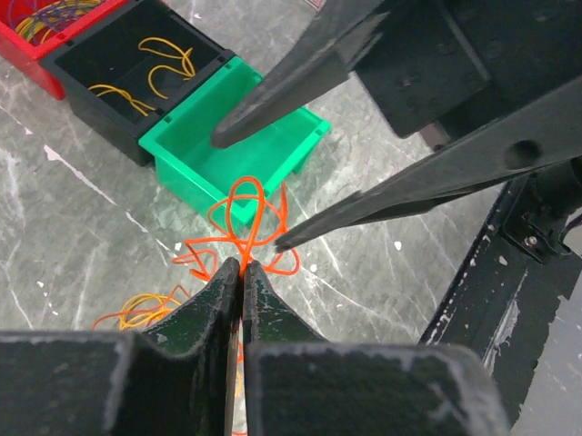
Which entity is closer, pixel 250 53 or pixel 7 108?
pixel 7 108

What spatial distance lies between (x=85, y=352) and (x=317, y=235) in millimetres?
108

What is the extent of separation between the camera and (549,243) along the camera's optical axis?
1.628ft

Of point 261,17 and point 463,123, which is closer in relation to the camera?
point 463,123

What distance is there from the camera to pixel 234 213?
331 mm

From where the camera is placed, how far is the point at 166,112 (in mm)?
349

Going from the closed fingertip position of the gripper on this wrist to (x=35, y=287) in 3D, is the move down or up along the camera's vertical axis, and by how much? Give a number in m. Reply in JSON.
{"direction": "down", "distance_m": 0.045}

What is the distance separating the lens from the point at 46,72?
360 millimetres

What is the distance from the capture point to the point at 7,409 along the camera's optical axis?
0.095 feet

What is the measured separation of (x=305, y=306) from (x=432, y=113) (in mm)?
278

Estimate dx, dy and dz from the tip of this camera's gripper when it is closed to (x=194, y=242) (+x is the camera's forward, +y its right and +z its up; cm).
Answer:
(24.3, -8.0, -0.7)

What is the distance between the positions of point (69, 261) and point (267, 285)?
31.3 centimetres

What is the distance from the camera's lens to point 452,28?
5.33 inches

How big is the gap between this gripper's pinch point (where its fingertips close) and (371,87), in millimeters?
94

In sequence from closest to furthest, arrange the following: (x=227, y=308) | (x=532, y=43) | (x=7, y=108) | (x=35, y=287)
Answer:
1. (x=227, y=308)
2. (x=532, y=43)
3. (x=35, y=287)
4. (x=7, y=108)

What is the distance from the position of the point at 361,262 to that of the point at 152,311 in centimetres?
22.3

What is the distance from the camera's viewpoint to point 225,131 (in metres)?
0.135

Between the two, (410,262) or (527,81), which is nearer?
(527,81)

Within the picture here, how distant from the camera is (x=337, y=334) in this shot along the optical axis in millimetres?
398

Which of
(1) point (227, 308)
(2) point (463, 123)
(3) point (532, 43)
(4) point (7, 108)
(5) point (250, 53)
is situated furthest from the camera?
(5) point (250, 53)

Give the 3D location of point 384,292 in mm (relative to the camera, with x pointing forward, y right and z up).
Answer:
(429, 99, -80)

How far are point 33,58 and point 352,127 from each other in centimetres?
35.3

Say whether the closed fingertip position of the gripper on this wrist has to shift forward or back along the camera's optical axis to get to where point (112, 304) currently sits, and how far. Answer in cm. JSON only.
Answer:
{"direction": "forward", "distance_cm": 20.2}

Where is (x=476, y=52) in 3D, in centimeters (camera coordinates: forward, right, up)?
(13.5, 6.1, 5.5)

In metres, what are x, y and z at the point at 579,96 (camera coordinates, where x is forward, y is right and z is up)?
(0.105, 0.073, 0.031)

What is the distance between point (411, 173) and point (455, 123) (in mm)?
45

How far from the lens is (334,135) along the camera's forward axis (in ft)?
1.608
